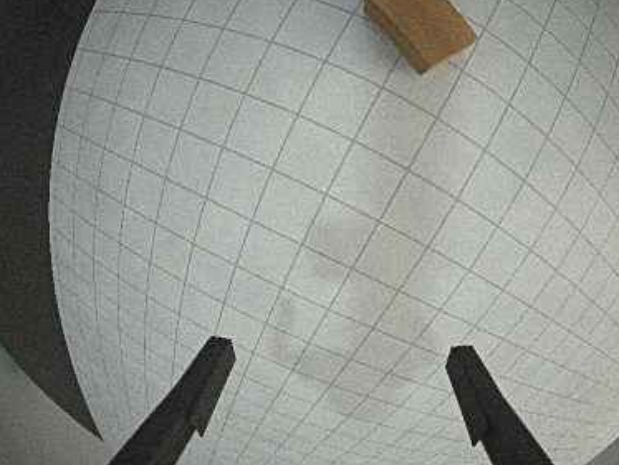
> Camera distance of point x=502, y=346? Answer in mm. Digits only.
186
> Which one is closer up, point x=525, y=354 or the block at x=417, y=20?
block at x=417, y=20
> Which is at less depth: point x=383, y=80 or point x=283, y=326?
point x=383, y=80
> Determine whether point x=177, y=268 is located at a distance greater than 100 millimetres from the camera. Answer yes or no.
Yes.
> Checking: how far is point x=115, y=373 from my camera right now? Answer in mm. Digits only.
286
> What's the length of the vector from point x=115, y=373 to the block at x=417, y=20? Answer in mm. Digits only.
466
